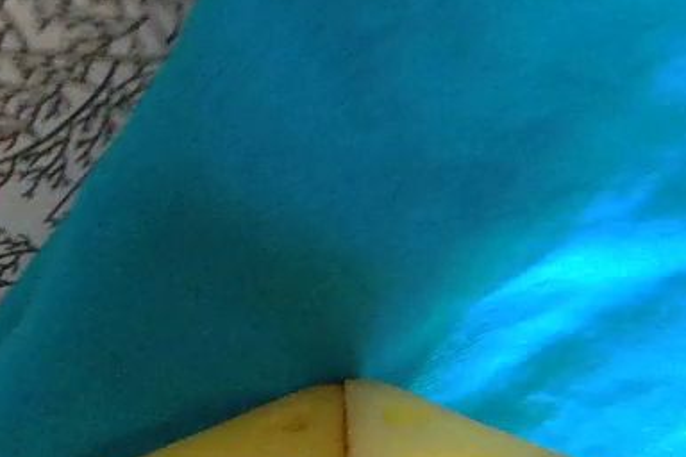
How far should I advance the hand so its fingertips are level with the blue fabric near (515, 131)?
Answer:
I'd say 1.7cm.
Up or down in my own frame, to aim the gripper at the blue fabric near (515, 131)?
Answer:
Shift up.
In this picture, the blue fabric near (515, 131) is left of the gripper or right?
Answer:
Pretty sure it's right.
